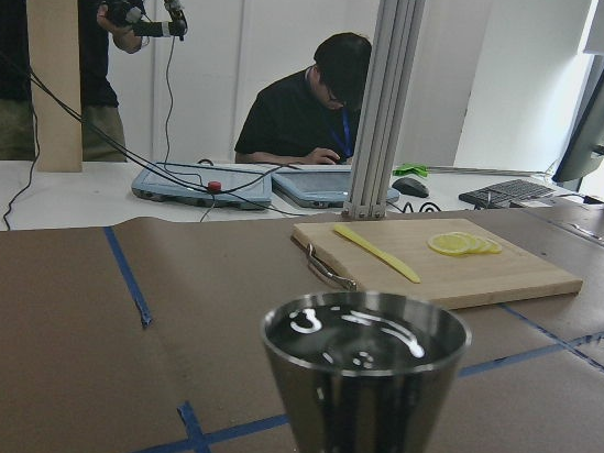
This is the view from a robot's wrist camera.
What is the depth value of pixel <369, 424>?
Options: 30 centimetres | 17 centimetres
17 centimetres
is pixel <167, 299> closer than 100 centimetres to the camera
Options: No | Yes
Yes
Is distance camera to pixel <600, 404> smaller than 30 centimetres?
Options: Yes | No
No
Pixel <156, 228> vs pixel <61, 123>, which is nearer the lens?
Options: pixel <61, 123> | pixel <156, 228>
pixel <156, 228>
